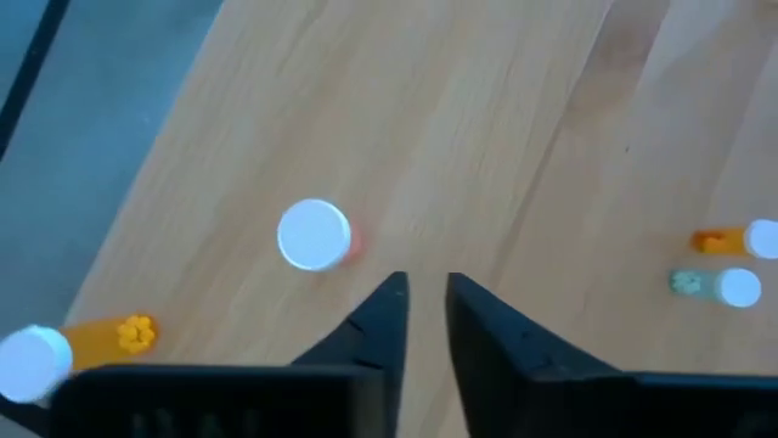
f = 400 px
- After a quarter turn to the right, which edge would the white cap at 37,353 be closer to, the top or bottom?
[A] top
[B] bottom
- A
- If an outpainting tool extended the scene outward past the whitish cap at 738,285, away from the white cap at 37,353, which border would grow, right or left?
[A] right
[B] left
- A
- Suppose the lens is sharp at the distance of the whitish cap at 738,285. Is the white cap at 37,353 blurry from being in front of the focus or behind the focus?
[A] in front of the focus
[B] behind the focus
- A
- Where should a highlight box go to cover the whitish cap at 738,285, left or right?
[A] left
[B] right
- B
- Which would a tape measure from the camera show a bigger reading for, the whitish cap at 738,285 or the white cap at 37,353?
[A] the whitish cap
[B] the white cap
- A
